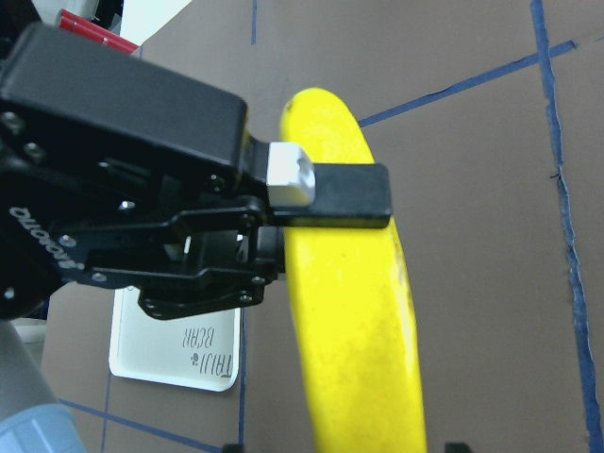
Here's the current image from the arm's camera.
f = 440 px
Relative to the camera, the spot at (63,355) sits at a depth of 101 cm.
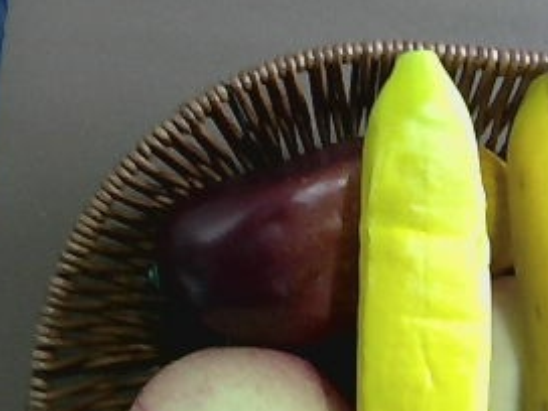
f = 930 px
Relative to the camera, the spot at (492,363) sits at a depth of 27 cm.
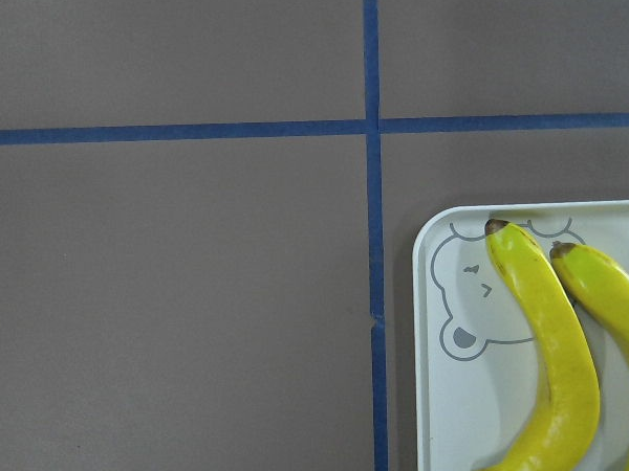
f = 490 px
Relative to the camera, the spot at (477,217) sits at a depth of 34 cm.
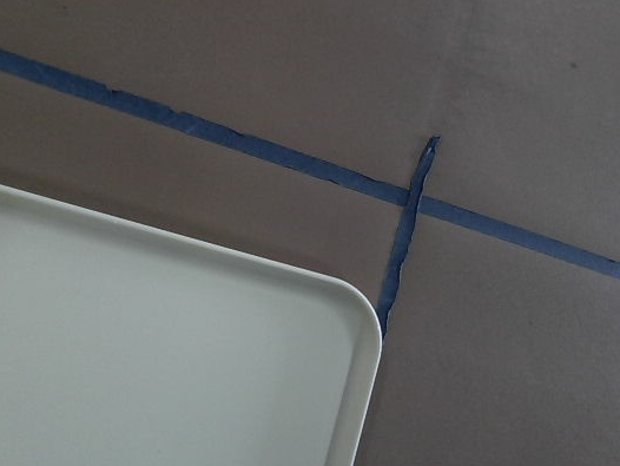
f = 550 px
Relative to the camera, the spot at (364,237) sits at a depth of 30 cm.
